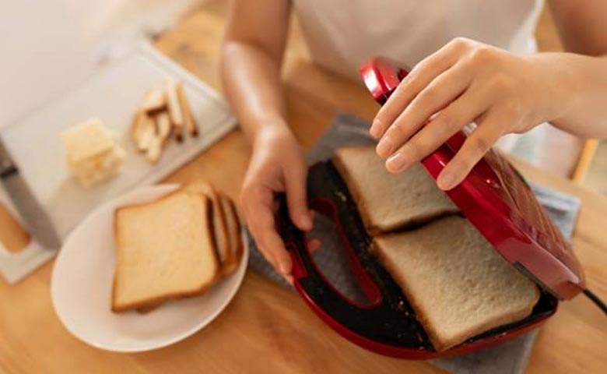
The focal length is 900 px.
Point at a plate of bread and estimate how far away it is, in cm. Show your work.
Pixel: (149, 268)
Edge pixels: (59, 316), (238, 220)
Size in pixels = √((238 − 59)² + (316 − 220)²) = 203 px
True size ≈ 20.9 cm
Depth = focal length × true size ÷ size in pixels = 900 × 20.9 ÷ 203 = 92.7 cm
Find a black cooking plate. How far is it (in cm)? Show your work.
Pixel: (370, 277)
Edge pixels: (279, 212), (461, 345)
Size in pixels = √((461 − 279)² + (345 − 212)²) = 225 px
True size ≈ 21.0 cm
Depth = focal length × true size ÷ size in pixels = 900 × 21.0 ÷ 225 = 84.0 cm
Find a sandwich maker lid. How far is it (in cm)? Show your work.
Pixel: (496, 202)
Edge pixels: (367, 62), (577, 291)
Size in pixels = √((577 − 367)² + (291 − 62)²) = 311 px
True size ≈ 25.7 cm
Depth = focal length × true size ÷ size in pixels = 900 × 25.7 ÷ 311 = 74.4 cm
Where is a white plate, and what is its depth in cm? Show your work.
Pixel: (96, 289)
Edge pixels: (55, 261), (209, 322)
Size in pixels = √((209 − 55)² + (322 − 261)²) = 166 px
True size ≈ 16.8 cm
Depth = focal length × true size ÷ size in pixels = 900 × 16.8 ÷ 166 = 91.1 cm
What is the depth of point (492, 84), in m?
0.746
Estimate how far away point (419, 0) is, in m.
1.009
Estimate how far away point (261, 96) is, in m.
1.033
